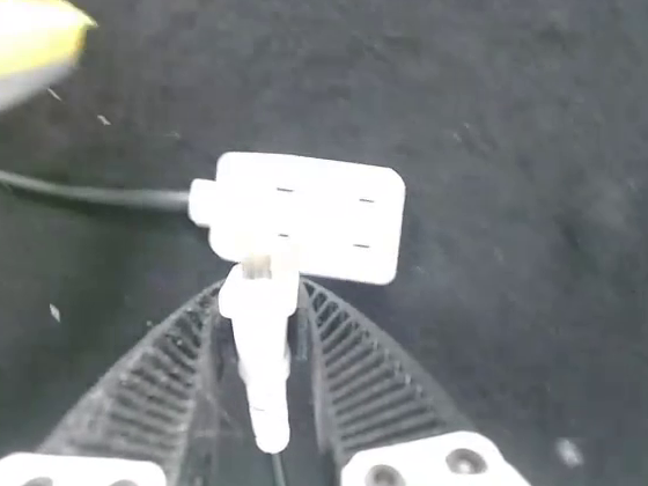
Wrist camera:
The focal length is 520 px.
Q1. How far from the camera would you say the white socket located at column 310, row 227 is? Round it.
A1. About 0.14 m

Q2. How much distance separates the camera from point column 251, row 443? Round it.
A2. About 0.16 m

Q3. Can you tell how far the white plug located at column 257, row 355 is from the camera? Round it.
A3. About 0.11 m

